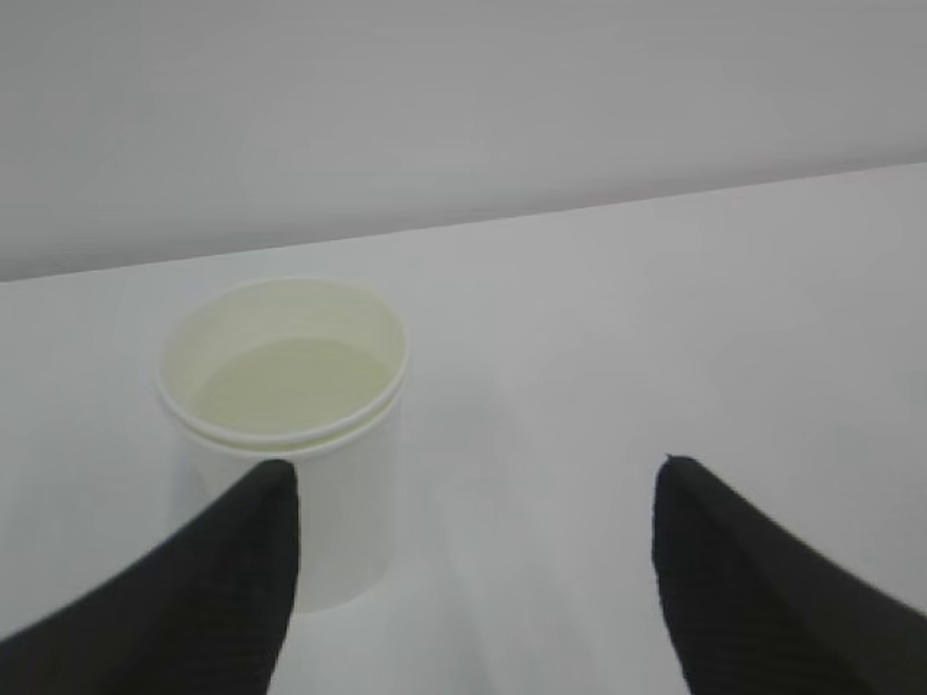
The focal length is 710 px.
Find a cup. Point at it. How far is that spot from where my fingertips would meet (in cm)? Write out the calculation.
Where the fingertips would meet: pixel (477, 511), depth ≈ 12.0 cm
Cup: pixel (287, 368), depth ≈ 22.7 cm
Forward = object depth − fingertip depth = 22.7 − 12.0 = 10.7 cm
Right of the fingertips ≈ -5.8 cm
Down from the fingertips ≈ -1.8 cm
Straight-line distance = √(forward² + right² + down²) = √(10.7² + (-5.8)² + (-1.8)²) = 12.3 cm
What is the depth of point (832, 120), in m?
0.50
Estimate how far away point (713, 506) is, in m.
0.10
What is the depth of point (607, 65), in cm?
42.6
